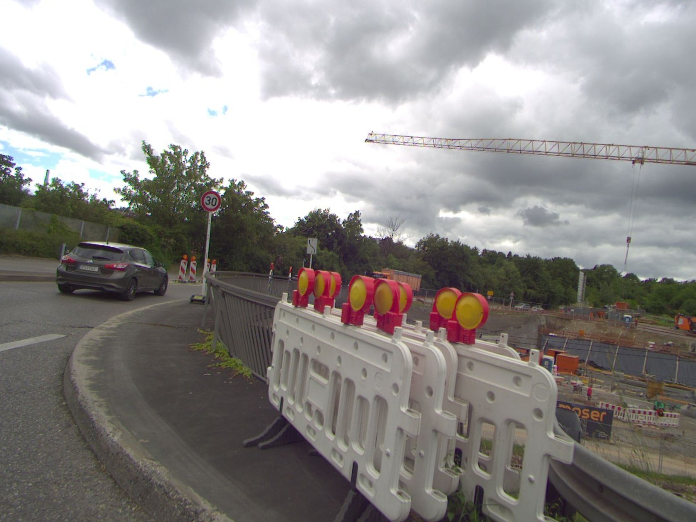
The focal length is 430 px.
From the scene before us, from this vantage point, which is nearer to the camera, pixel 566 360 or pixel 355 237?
pixel 566 360

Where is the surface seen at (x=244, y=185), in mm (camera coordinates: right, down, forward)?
(-10996, -7728, 46930)

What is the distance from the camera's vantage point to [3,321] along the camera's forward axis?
7501 millimetres

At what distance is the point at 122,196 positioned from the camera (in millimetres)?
38234

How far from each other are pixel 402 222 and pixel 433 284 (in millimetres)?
11990

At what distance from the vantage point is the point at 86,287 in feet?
36.9

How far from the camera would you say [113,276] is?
11.5 m

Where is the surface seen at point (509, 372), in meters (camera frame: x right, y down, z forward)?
(4.45, 2.93, 11.47)

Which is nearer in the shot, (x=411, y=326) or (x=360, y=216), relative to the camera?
(x=411, y=326)

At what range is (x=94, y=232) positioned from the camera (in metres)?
30.0

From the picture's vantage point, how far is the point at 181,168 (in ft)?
135

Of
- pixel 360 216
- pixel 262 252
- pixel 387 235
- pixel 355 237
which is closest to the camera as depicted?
pixel 262 252

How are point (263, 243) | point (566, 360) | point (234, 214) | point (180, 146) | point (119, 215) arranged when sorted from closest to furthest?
point (119, 215)
point (180, 146)
point (234, 214)
point (263, 243)
point (566, 360)

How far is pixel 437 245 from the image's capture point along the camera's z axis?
78327 mm

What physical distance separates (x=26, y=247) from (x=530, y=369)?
4566 centimetres

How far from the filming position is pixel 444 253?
255 ft

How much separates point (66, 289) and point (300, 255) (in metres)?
41.4

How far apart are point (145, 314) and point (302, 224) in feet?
180

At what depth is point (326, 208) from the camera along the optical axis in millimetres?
64816

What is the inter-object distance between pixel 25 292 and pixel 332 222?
172 ft

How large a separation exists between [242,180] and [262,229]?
577 centimetres

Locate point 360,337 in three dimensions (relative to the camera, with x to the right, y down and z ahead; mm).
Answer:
(1003, 5684, 33084)

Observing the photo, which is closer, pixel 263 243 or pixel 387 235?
pixel 263 243
